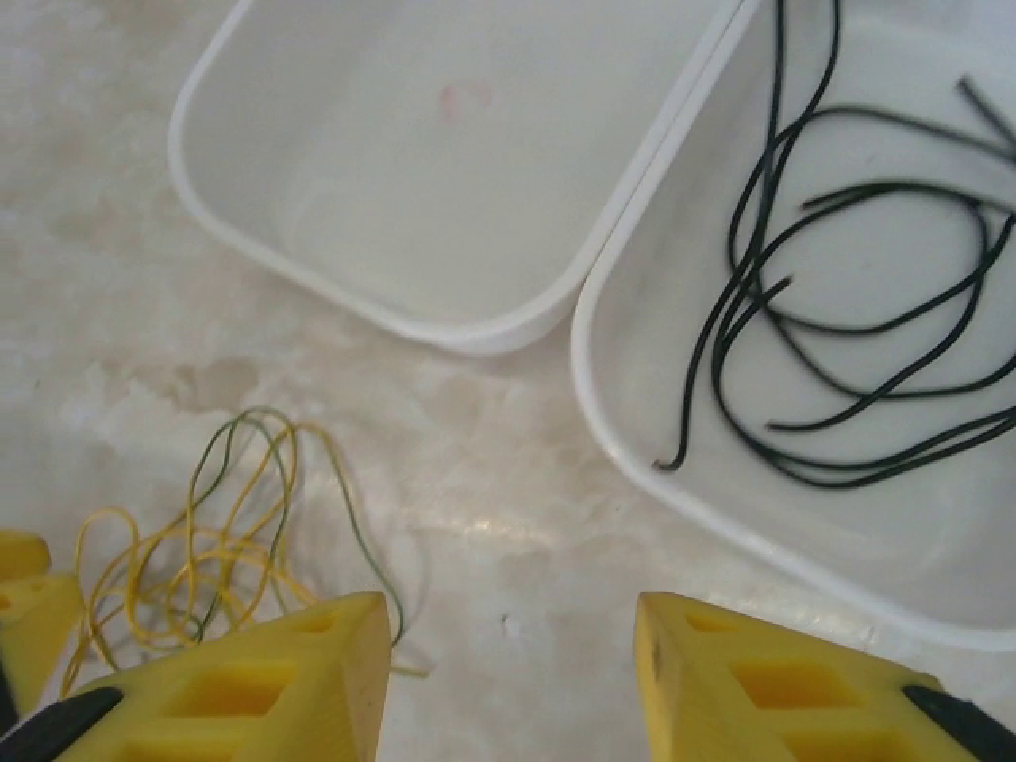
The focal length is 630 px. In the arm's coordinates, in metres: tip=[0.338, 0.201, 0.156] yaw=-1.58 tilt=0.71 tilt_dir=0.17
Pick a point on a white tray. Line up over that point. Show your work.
White tray: at (915, 546)
Going straight down, the gripper lands at: (566, 576)
Error right in the picture ~ 0.124 m
Error up in the picture ~ 0.010 m
Picture right, in the arm's axes = (cos(yaw), sin(yaw)) = (cos(-1.58), sin(-1.58)) = (-0.009, -1.000)
Picture up, in the arm's axes = (-sin(yaw), cos(yaw)) = (1.000, -0.009)
Move = error right * picture right + error up * picture up = 0.124 * (-0.009, -1.000) + 0.010 * (1.000, -0.009) = (0.009, -0.124) m
New position = tip + move = (0.338, 0.201) + (0.009, -0.124) = (0.347, 0.077) m
Distance to move = sqrt(0.009**2 + (-0.124)**2) = 0.124 m
Lined up before the move (within 0.02 m)? 0.124 >= 0.02, so no
